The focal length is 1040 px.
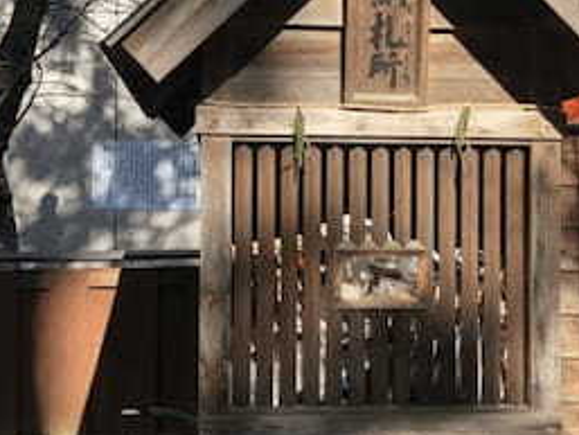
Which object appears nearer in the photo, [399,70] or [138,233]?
[399,70]

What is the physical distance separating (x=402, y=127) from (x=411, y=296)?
2.40 feet

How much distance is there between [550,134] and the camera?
4.54 metres

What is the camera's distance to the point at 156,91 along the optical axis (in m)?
5.01

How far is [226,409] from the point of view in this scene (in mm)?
4486

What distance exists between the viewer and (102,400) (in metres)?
6.77

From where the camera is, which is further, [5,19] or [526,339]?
[5,19]

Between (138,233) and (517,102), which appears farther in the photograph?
(138,233)

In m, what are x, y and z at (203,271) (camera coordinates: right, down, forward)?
(-0.36, 0.23, 4.48)

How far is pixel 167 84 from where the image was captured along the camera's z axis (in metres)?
4.95

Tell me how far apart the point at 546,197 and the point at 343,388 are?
1.26 metres

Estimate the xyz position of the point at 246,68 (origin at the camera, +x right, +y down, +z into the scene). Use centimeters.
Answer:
(-18, -64, 450)

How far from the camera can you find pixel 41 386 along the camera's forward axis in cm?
673

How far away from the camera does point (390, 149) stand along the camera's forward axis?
459 cm

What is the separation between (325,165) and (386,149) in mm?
276

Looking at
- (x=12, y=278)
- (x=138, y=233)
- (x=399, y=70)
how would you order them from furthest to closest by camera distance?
1. (x=138, y=233)
2. (x=12, y=278)
3. (x=399, y=70)

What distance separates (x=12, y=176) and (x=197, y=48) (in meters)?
10.2

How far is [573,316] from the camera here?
238 inches

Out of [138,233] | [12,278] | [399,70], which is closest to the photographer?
[399,70]

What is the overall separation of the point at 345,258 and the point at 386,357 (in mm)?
496

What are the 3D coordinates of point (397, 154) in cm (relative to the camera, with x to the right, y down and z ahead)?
(48, -28, 457)

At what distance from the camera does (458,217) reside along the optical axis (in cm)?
470

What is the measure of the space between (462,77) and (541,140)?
445 millimetres
